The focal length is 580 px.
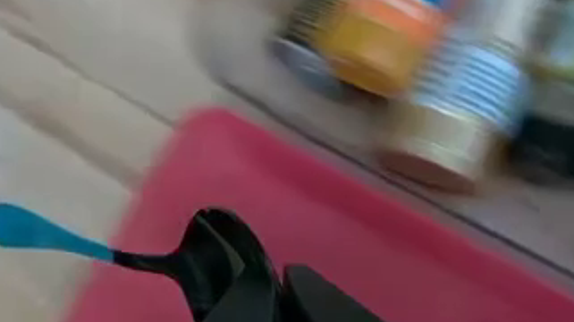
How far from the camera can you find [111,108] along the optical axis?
35.5 centimetres

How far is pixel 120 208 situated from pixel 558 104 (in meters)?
0.240

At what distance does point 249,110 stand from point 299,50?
0.193 feet

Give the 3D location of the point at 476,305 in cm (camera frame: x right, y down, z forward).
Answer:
(9.9, 7.6, 31.3)

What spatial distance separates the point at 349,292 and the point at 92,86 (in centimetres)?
20.0

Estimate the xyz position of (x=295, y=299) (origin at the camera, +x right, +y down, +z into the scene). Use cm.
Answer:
(0.1, 2.2, 9.2)

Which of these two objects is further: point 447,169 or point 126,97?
point 126,97

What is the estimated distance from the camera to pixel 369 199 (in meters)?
0.329

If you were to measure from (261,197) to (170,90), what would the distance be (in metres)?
0.088

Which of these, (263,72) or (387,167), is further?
(263,72)

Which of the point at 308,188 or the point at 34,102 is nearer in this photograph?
the point at 308,188

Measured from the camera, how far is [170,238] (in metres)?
0.333

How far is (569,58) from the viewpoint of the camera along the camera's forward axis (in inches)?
11.38

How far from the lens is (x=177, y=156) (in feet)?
1.132

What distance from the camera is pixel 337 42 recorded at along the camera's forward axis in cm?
26.5

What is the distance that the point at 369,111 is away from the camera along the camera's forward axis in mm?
337

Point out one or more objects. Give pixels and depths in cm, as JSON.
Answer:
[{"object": "pink bin", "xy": [451, 265], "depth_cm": 31.8}]

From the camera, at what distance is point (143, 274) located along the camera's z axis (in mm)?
331
